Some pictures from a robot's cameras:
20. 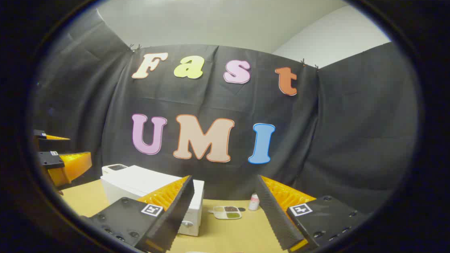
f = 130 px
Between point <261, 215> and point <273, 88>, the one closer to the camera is point <261, 215>.
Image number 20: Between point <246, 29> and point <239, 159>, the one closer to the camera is point <239, 159>.
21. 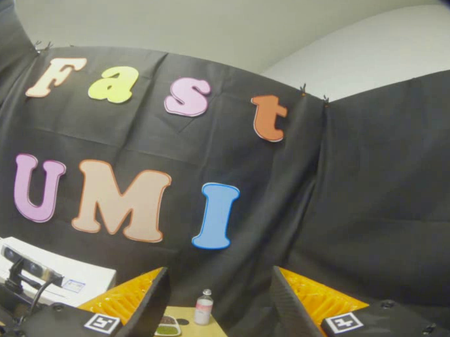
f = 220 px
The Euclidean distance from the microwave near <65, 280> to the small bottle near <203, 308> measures 0.50 meters.
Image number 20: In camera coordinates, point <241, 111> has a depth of 0.85 meters.
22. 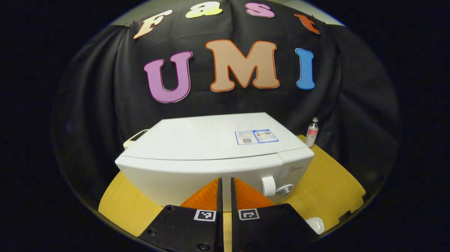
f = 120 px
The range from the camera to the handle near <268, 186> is 0.15 meters.
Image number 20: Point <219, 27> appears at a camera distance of 1.47 meters.
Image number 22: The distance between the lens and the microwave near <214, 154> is 0.19 meters.
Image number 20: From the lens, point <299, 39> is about 1.25 meters away.
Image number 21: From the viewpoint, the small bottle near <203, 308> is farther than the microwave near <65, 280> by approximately 0.27 meters.
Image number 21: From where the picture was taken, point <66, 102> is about 0.70 meters away.
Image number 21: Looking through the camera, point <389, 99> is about 0.73 meters away.
